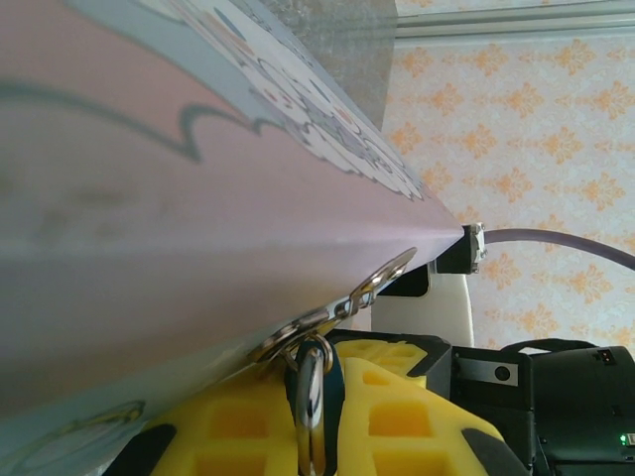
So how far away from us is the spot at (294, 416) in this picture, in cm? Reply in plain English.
Along the camera's viewing axis, the spot at (294, 416) is 6.7cm out.
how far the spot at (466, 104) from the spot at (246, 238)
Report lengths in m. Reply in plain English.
A string stretched from the spot at (466, 104) to the spot at (246, 238) would measure 0.710m.
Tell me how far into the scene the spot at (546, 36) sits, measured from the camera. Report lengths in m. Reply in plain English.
The spot at (546, 36) lies at roughly 0.630m from the camera.
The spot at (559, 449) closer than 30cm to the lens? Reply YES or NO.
YES.
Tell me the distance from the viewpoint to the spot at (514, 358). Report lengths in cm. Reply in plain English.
The depth of the spot at (514, 358) is 16.6cm.
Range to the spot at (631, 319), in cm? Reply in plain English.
From where the picture was taken, the spot at (631, 319) is about 57.0cm away.
